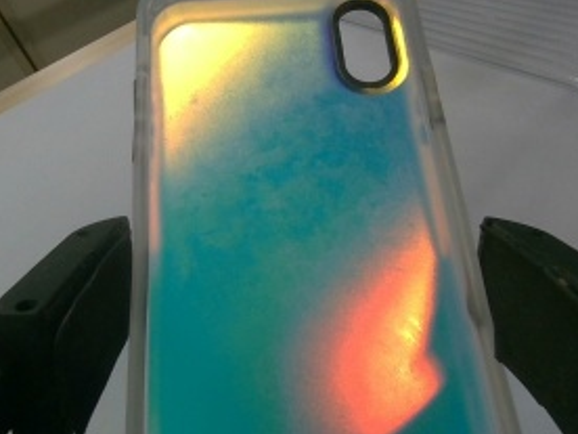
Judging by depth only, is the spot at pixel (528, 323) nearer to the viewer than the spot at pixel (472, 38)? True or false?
True
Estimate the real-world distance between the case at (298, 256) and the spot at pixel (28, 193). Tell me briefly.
0.25m
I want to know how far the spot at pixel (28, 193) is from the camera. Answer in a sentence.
The depth is 0.28m.
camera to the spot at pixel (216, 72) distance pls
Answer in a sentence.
It's roughly 0.10m from the lens.
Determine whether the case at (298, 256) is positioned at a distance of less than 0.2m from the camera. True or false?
True
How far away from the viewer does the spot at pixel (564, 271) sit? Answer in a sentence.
The depth is 0.07m.
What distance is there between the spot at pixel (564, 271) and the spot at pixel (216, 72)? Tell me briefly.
Approximately 0.07m.
